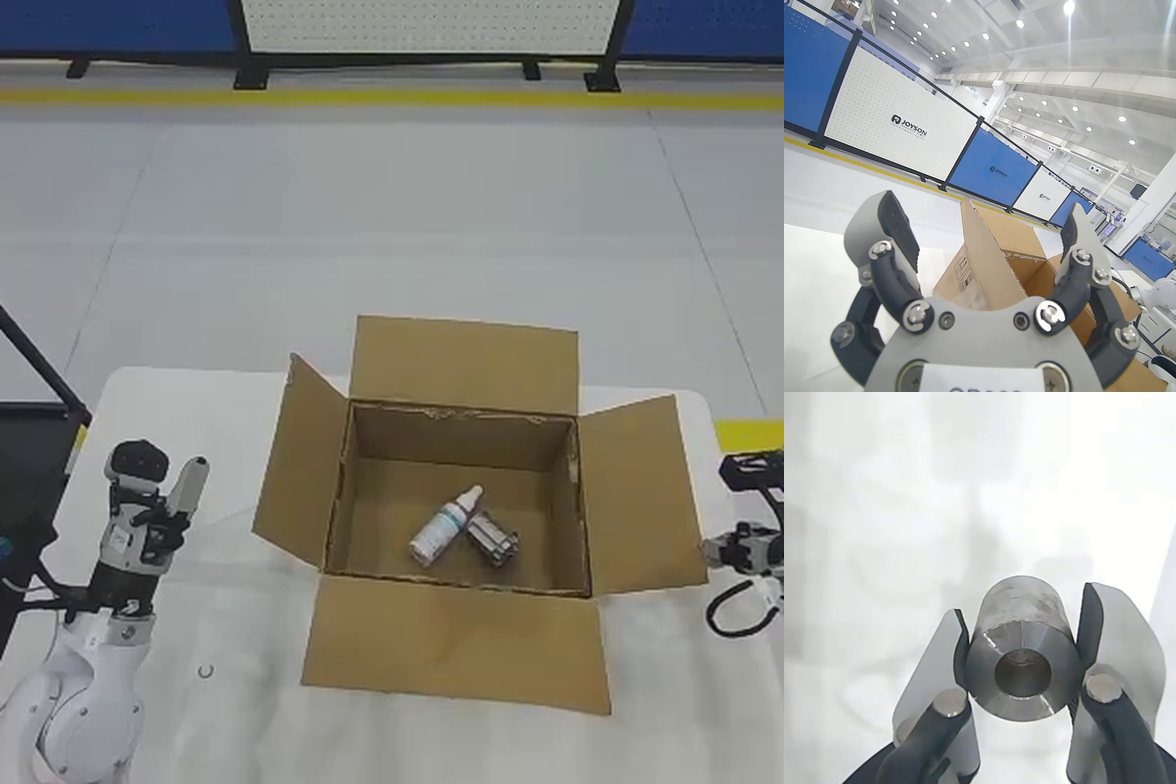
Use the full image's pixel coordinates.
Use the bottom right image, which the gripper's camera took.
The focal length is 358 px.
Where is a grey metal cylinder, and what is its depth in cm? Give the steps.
Pixel: (1021, 646)
Endpoints: (972, 635), (1080, 665)
Apparent size = sqrt((1080 - 972)^2 + (665 - 635)^2) = 112 px
Physical size ≈ 3.1 cm
Distance from the camera = focal length * physical size / apparent size = 358 * 3.1 / 112 = 9.9 cm
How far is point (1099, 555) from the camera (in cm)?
19.6
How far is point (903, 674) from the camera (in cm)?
22.0
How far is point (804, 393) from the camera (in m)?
0.181
